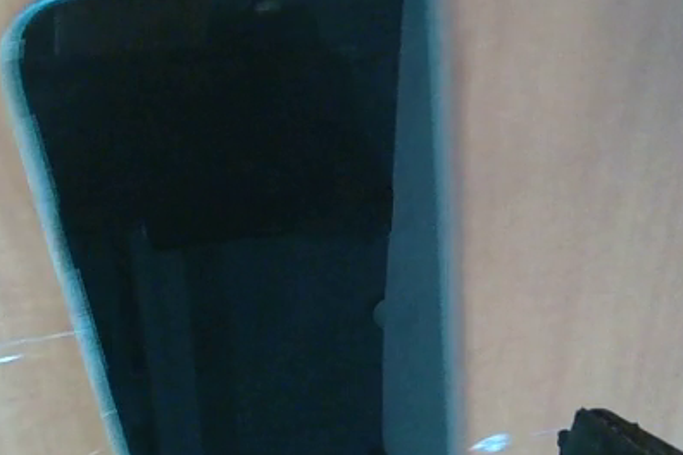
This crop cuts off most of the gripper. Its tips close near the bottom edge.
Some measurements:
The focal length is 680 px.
Operator: Is the closest approach of the TCP's axis to the phone at [231, 124] within 5 cm?
Robot: Yes.
Operator: What's the along-axis gap between the gripper tips and the phone at [231, 124], in centimeters? Round it. Leave out the unit.
Robot: 5
